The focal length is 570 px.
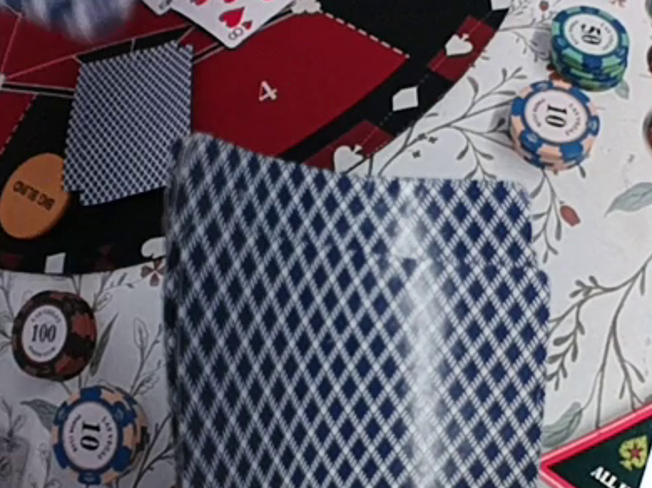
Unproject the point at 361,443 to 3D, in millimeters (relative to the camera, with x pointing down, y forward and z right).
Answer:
(26, 70, 4)

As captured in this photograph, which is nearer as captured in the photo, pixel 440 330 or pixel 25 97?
pixel 440 330

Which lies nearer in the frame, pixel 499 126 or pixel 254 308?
pixel 254 308

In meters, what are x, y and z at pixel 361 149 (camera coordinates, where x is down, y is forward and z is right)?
(-0.042, 0.252, 0.016)

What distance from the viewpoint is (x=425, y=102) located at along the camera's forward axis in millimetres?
257

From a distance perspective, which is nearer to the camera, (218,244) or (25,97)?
(218,244)

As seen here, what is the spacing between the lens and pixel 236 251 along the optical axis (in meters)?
0.07

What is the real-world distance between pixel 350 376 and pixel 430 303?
0.048 feet

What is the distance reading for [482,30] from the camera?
0.27 meters

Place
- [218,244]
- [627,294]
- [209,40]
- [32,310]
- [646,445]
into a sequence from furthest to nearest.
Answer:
1. [209,40]
2. [32,310]
3. [627,294]
4. [646,445]
5. [218,244]

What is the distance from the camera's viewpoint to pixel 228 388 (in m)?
0.07

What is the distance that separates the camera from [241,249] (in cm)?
7.0

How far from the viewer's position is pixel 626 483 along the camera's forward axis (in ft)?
0.59

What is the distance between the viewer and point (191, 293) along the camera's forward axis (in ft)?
0.22

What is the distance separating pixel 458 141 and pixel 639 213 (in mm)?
87

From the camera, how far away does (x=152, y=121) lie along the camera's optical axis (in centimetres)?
27.9

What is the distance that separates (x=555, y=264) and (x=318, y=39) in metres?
0.16

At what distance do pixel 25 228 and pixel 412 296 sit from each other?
0.26m

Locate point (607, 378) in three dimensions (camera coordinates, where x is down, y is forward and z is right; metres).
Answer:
(0.052, 0.198, 0.109)

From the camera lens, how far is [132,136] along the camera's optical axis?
0.908ft

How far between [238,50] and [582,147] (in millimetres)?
179

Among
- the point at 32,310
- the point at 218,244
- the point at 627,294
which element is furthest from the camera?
the point at 32,310

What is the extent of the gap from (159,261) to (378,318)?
197 millimetres
